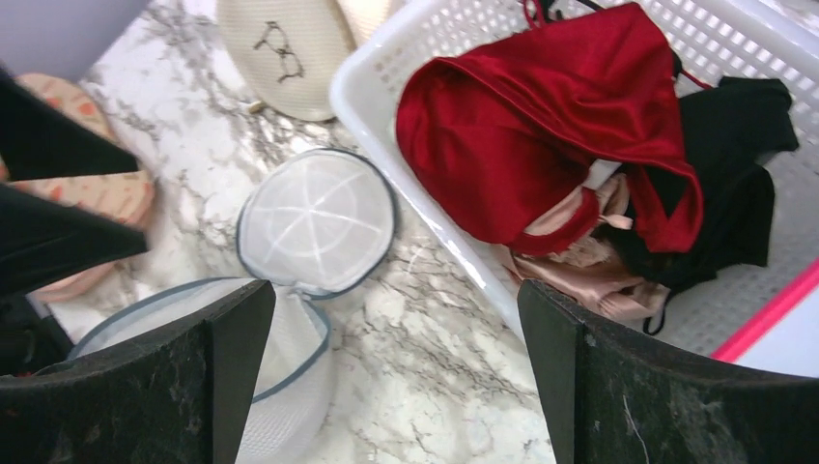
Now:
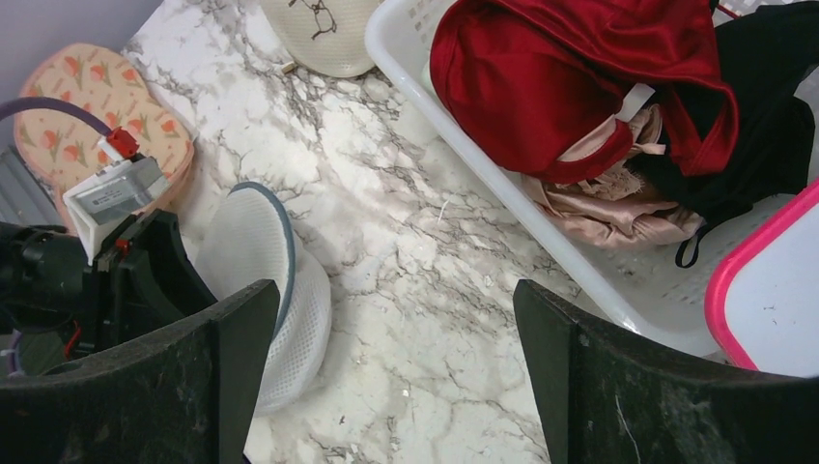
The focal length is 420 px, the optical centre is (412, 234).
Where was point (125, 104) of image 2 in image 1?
hidden
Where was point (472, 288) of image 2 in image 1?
[441, 347]
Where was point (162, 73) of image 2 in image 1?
[123, 107]
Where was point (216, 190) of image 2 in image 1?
[177, 235]
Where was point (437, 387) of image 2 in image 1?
[403, 451]
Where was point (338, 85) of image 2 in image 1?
[306, 128]
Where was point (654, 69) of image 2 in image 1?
[619, 146]
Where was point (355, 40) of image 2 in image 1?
[323, 86]
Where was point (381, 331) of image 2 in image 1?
[346, 390]
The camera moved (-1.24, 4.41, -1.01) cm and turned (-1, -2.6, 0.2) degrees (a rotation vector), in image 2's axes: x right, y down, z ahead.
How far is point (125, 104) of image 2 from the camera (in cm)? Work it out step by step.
Same point in image 1: hidden, so can't triangulate
Depth ≈ 51.9 cm
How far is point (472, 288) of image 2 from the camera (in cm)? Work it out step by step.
Same point in image 1: (441, 347)
Lens distortion: small
Corrected for the turn = (441, 347) rotated by (1, 2.6, -0.2) degrees = (460, 339)
Parallax in y = 339 - 288 = 51 px
Pixels from centre = 339 - 234 = 105 px
Depth = (focal length × move down - pixels from centre × move ahead) / parallax = (420 × 4.41 - 105 × (-1.01)) / 51 = (1852.2 - (-106.05)) / 51 = 1958.25 / 51 = 38.4 cm
